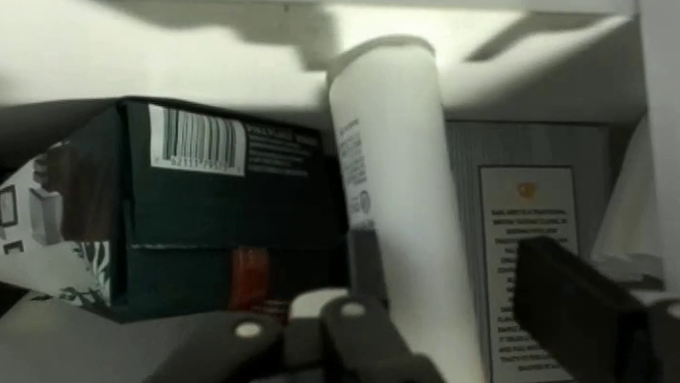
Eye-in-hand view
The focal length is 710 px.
Which way would you flick the printed label @ (198, 142), right or left from the camera's view, to widen its gap to the white bottle @ (386, 111)? Left
Starting your eye at the white bottle @ (386, 111) in the image and moving it to the printed label @ (198, 142), does your gaze move right or left? Left
